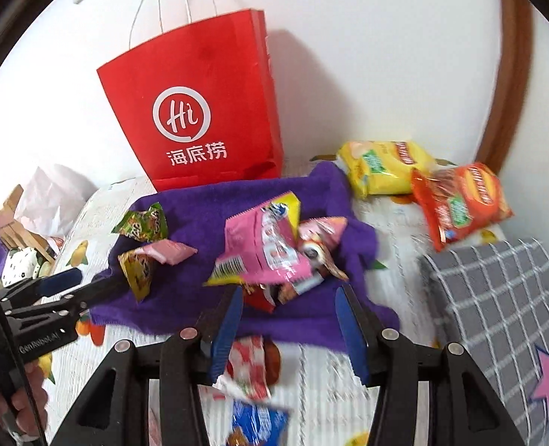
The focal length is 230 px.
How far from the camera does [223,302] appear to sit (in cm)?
9.7

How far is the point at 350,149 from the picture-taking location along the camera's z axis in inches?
13.32

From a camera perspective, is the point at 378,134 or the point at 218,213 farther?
the point at 378,134

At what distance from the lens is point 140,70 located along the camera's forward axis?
205 millimetres

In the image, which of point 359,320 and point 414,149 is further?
point 414,149

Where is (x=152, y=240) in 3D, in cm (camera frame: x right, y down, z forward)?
(-18.1, 2.4, 30.6)

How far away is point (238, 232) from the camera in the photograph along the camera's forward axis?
25.5 cm

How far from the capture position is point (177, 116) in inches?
10.29

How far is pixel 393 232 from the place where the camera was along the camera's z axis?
284 mm

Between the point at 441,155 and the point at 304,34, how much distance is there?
37.9cm

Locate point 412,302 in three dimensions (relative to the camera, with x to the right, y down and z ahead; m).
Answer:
(0.155, 0.089, 0.216)

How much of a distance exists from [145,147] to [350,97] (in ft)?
1.13

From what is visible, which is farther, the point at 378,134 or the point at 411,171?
the point at 378,134

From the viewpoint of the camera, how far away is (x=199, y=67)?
212 millimetres

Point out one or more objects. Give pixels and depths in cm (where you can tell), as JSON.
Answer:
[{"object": "yellow triangular packet", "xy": [136, 268], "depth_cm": 23.8}, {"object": "large pink packet", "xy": [262, 249], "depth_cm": 20.7}, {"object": "small pale pink peach packet", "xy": [168, 251], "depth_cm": 26.5}, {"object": "purple towel", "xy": [209, 208], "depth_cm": 34.5}, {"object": "red paper bag", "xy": [202, 103], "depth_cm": 24.9}, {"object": "grey checked cushion", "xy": [509, 298]}]

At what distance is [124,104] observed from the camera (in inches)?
9.45

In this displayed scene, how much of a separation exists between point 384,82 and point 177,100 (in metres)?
0.33

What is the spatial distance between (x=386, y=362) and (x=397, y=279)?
8.27 inches
